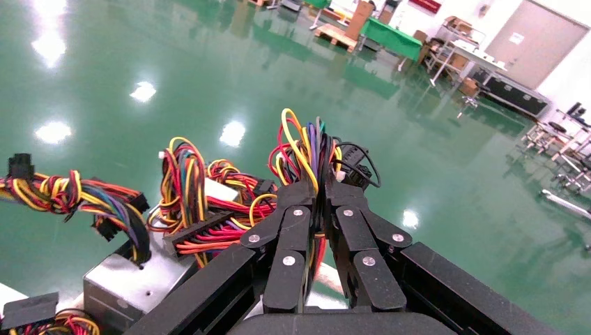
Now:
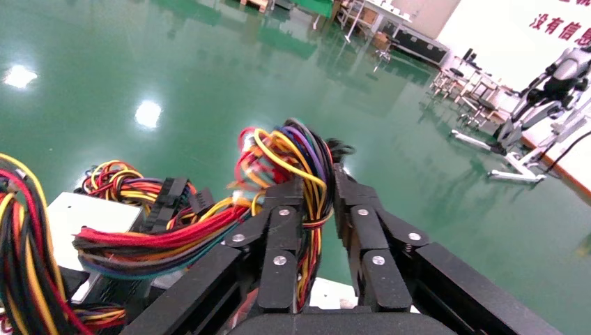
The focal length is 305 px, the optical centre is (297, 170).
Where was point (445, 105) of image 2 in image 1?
[539, 161]
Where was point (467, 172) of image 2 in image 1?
[559, 241]
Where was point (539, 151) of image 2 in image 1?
out of view
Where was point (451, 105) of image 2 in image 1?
[547, 163]
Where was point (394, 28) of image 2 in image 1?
[486, 76]
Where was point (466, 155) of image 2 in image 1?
[560, 221]
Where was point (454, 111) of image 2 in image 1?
[549, 169]
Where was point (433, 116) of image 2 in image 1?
[522, 172]
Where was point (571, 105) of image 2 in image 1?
out of view
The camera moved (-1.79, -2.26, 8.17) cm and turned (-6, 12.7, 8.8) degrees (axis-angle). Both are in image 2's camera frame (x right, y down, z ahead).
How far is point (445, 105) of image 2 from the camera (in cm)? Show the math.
Same point in image 1: (539, 161)
Lens distortion: small
With the camera's turn undone = (539, 161) rotated by (6, -12.7, -8.8) degrees = (441, 104)
Disparity in x = 441 - 445 = -4 px, too small to triangulate
Depth ≈ 517.7 cm
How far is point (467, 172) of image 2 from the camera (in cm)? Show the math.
Same point in image 1: (559, 241)
Lens distortion: small
With the camera's turn undone = (559, 241) rotated by (6, -12.7, -8.8) degrees = (461, 171)
Disparity in x = 461 - 467 = -6 px, too small to triangulate
Depth ≈ 346.5 cm
